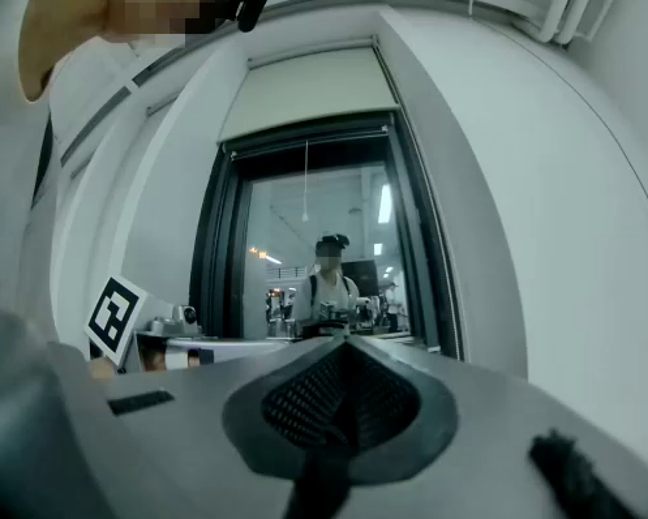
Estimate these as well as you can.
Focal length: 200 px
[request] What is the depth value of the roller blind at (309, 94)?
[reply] 67.0 cm
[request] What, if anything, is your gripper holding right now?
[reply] Nothing that I can see
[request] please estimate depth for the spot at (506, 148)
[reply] 23.4 cm
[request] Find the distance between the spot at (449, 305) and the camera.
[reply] 43.1 cm
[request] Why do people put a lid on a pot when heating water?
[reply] A lid keeps the heat in, so the water boils sooner.
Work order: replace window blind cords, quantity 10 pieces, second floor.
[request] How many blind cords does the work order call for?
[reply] 10 pieces
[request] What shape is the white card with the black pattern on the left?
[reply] The card is square.
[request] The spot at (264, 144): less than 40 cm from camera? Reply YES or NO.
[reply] NO
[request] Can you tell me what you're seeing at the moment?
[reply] I see a white-walled room with a dark-framed window in which a person in a dark cap appears, a black-and-white marker on the left, and part of a gripper in the foreground.
